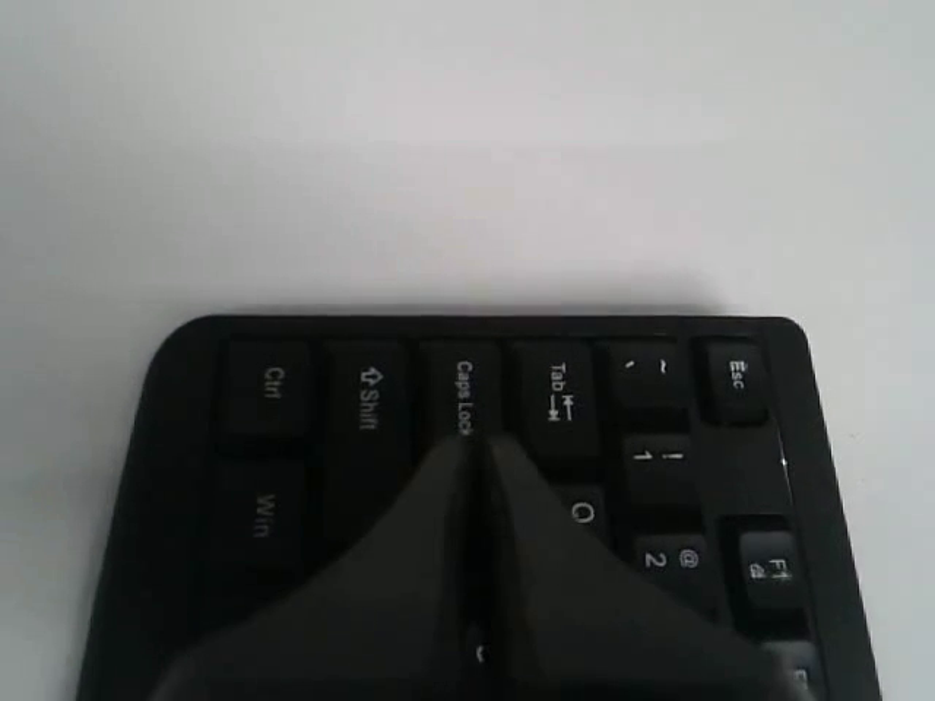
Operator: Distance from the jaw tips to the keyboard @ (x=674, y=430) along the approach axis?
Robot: 27 millimetres
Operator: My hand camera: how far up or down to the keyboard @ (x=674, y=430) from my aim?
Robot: 2 millimetres up
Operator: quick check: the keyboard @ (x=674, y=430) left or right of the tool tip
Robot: Right
